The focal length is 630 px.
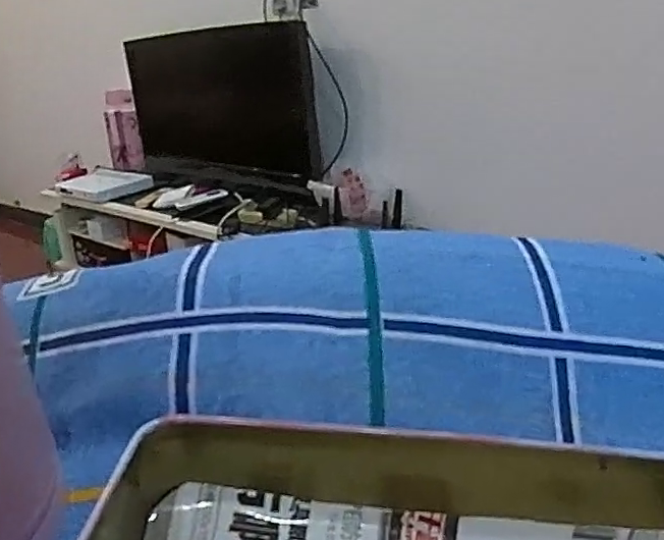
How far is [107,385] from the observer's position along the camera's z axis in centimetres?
24.4

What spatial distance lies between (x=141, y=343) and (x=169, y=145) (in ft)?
6.187

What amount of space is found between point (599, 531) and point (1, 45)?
3512 mm

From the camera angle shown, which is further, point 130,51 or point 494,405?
point 130,51

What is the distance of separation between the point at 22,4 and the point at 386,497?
3183mm

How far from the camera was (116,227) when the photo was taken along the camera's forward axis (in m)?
2.016

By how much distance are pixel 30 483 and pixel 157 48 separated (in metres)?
1.944

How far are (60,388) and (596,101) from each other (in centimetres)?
130.1

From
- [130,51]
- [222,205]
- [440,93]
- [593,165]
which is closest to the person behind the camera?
[593,165]

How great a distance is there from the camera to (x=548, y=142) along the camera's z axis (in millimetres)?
1358

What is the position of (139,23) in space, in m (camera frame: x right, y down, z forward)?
(-0.636, -0.959, 2.151)

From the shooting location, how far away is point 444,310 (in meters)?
0.256

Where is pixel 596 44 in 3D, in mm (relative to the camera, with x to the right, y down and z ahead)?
(585, -515, 1207)

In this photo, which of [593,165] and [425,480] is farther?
[593,165]

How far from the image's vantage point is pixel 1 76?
118.83 inches

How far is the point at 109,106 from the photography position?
7.334ft

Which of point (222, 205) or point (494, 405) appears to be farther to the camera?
point (222, 205)

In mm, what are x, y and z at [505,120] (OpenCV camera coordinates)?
(417, -366, 1413)

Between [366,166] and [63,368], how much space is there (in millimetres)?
1515

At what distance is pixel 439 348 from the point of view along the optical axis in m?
0.245

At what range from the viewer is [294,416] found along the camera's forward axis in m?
0.228

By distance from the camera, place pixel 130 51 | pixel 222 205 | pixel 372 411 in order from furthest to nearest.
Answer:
1. pixel 130 51
2. pixel 222 205
3. pixel 372 411

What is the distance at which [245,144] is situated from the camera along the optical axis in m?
1.802
